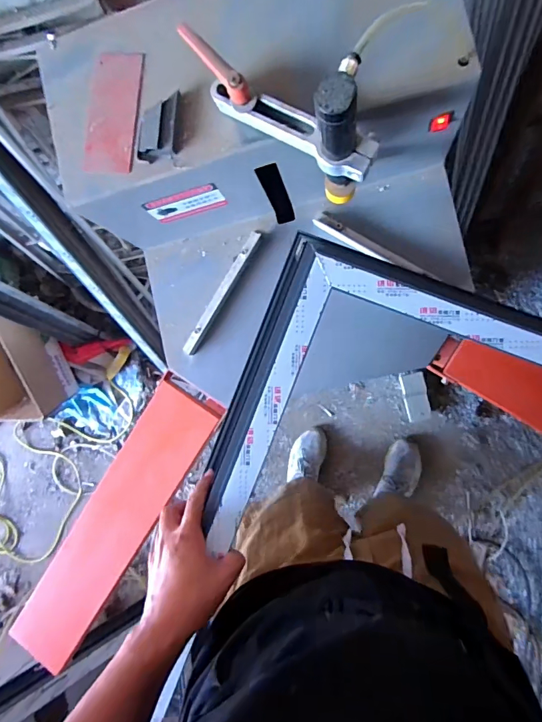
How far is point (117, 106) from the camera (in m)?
0.528
